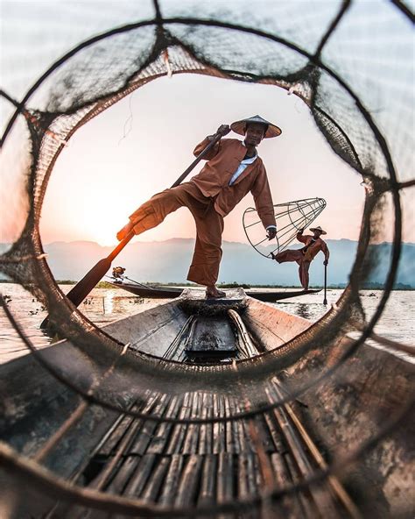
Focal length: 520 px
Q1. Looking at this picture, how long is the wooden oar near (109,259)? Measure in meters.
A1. My estimate is 2.22 meters.

